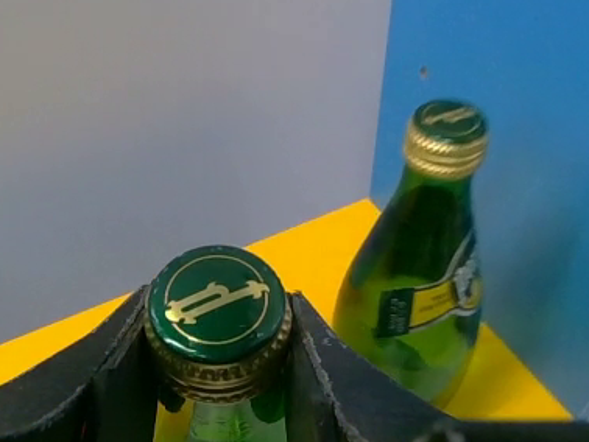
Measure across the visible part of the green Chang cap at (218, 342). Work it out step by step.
Real span ≈ 3.3 cm
Endpoints: (218, 246), (218, 402)
Span in the image = 402 - 246 = 156 px
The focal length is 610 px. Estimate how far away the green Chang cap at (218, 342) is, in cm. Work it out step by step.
Distance = focal length · real span / span in the image = 610 · 3.3 / 156 = 12.9 cm
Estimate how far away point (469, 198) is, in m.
0.223
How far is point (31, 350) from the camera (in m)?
0.368
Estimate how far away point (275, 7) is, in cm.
43.7
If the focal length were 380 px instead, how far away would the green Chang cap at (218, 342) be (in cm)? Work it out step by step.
Distance = focal length · real span / span in the image = 380 · 3.3 / 156 = 8.0 cm
